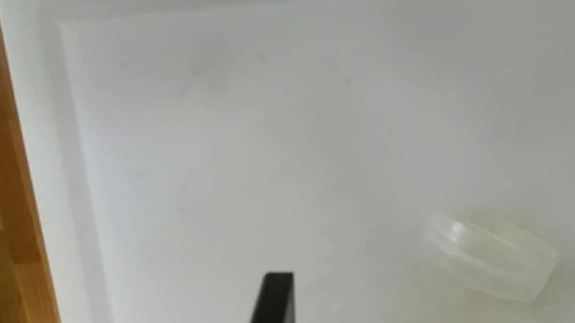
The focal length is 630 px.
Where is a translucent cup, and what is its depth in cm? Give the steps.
Pixel: (494, 257)
Edge pixels: (429, 221), (545, 284)
Size in the image = sqrt((545 - 429)^2 + (284 - 221)^2) = 132 px
True size: about 5.2 cm
Distance = focal length * true size / size in the image = 630 * 5.2 / 132 = 24.8 cm
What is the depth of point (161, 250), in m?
0.246
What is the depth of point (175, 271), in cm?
24.8
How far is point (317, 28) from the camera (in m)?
0.226
